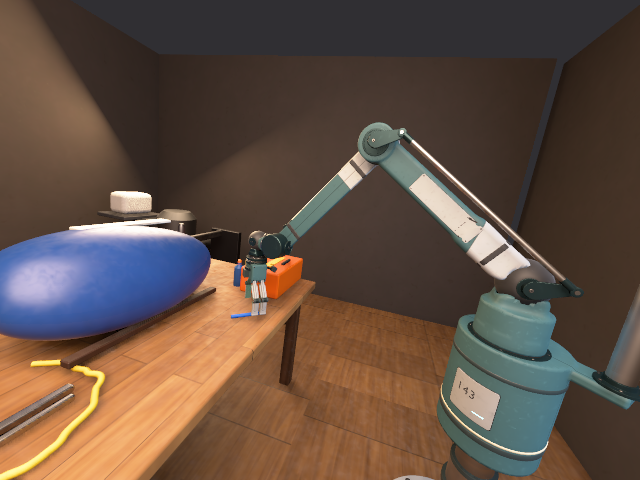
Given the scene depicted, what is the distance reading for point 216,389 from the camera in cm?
75.1

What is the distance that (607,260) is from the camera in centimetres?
154.9

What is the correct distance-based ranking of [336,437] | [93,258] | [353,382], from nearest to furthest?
[93,258] → [336,437] → [353,382]

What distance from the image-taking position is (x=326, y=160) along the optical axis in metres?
3.01

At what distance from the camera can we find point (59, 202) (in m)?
2.63

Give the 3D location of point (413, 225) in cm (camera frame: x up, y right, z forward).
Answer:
(15.8, 101.8, 286.6)

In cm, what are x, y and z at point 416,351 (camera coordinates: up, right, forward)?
(-99.9, 86.5, 235.9)

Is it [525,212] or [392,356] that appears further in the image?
[525,212]

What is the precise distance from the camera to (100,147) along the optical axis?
2902 millimetres

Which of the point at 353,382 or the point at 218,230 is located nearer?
the point at 353,382

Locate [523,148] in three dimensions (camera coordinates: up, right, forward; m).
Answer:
(0.868, 1.929, 2.496)

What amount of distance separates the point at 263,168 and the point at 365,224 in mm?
1417

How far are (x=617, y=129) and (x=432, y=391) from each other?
2.08m

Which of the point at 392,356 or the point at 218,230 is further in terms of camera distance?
the point at 218,230

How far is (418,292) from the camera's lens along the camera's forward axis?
2963 millimetres

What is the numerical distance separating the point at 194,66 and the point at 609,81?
3.97 meters

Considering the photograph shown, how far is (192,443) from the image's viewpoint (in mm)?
1305

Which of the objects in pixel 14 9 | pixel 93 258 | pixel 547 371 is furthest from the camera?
pixel 14 9

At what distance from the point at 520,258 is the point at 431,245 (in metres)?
2.24

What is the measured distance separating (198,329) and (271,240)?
444mm

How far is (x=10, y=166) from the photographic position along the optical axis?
7.403ft

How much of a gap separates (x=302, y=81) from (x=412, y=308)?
2.85m

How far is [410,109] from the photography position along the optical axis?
2.70 metres
